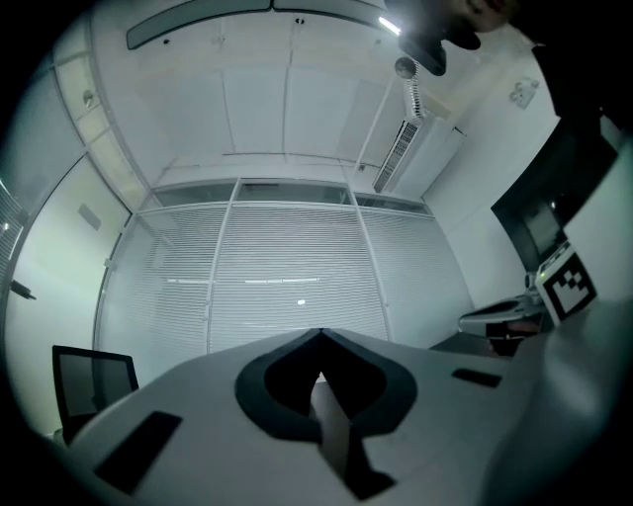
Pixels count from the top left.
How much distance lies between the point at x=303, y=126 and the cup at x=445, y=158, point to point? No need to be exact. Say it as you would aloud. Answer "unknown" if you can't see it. unknown
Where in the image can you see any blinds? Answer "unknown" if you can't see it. x=288, y=288
